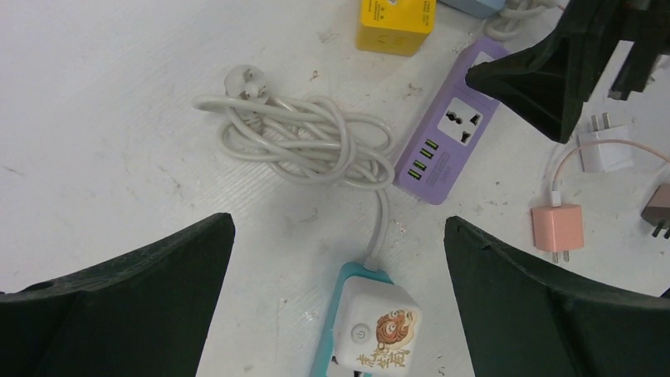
how far to the white cube adapter at x=378, y=331 from the fingertips
[meters] Roughly is fine.
0.15 metres.
